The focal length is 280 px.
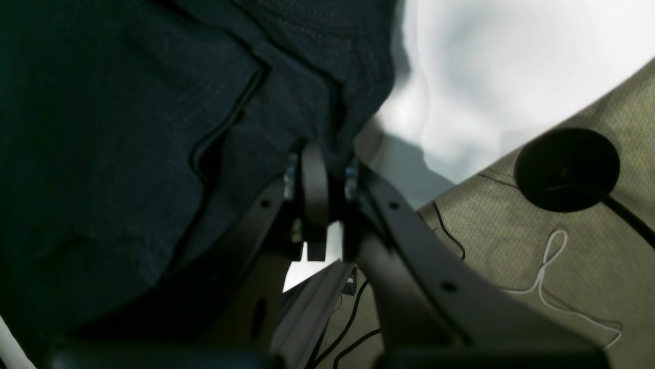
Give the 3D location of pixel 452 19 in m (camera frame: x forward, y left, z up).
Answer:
(0.115, -0.051, 0.068)

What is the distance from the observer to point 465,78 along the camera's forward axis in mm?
121

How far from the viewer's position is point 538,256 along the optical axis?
80.6 centimetres

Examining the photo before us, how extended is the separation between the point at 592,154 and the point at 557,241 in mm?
251

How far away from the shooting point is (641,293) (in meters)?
0.744

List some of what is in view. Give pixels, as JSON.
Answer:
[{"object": "white cord", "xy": [542, 271]}]

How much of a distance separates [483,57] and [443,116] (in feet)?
0.090

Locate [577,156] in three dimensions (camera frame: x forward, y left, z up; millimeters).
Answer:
(691, -621, 72)

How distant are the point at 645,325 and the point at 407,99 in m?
1.144

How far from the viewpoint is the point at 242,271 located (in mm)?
61

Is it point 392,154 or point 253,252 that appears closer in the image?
point 253,252

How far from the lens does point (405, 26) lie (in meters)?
0.121

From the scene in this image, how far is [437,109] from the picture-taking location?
12.8 cm

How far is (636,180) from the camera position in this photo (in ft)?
2.220

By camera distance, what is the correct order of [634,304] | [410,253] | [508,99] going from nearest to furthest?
1. [410,253]
2. [508,99]
3. [634,304]

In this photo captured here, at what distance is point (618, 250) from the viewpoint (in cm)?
73.4

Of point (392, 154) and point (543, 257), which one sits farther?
point (543, 257)
